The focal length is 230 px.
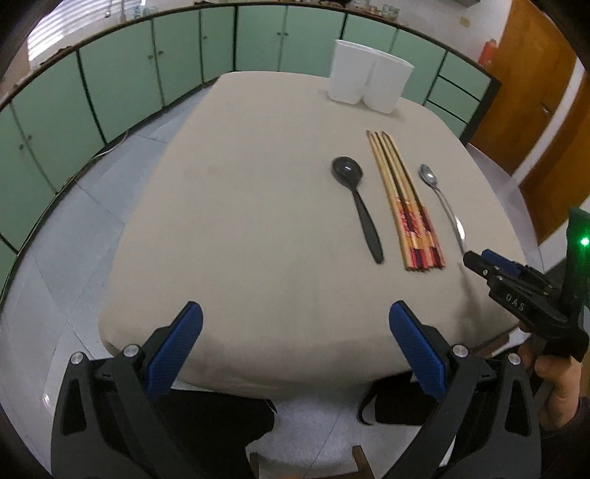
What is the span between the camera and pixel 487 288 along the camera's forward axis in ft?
0.637

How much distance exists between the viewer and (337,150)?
27.5 cm

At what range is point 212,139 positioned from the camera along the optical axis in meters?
0.262

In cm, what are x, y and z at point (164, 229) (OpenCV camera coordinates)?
(-12.3, -1.1, 18.5)

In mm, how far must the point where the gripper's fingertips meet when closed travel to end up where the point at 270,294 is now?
43

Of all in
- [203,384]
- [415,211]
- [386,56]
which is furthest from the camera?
[386,56]

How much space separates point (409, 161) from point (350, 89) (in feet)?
0.611

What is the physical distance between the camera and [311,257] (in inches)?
7.45

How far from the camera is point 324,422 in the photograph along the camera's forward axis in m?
0.552

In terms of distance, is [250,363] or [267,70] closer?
[250,363]

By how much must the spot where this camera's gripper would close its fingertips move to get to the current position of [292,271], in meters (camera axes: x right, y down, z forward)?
(-0.002, -0.011, 0.050)

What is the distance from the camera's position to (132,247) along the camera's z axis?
172 mm

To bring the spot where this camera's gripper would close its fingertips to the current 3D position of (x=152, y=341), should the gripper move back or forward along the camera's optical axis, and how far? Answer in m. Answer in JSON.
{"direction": "back", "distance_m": 0.056}

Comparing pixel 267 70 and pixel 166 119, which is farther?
pixel 267 70

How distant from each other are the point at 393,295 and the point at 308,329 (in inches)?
3.12

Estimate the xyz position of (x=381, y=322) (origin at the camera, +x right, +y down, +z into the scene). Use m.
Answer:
(0.069, 0.065, 0.165)

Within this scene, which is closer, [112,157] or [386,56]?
[386,56]

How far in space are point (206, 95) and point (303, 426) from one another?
90.3 cm

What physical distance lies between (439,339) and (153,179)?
0.289 m

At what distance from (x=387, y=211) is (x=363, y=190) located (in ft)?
0.116

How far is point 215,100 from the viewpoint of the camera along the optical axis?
12.94 inches

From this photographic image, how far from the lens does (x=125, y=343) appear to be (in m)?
0.128

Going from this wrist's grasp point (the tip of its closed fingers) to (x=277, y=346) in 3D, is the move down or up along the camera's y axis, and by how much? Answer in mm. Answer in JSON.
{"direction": "down", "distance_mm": 40}

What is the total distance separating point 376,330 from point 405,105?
1.759 feet

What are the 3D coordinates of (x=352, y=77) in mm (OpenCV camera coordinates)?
(102, -298, 324)

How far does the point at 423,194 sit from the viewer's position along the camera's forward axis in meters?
0.257

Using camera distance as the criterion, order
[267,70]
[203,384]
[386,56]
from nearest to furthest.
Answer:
[203,384], [386,56], [267,70]
